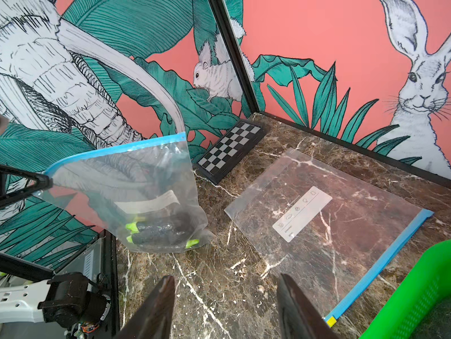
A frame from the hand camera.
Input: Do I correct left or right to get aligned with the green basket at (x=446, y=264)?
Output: Right
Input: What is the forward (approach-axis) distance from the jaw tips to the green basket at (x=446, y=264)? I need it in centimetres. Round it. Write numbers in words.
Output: Ten centimetres
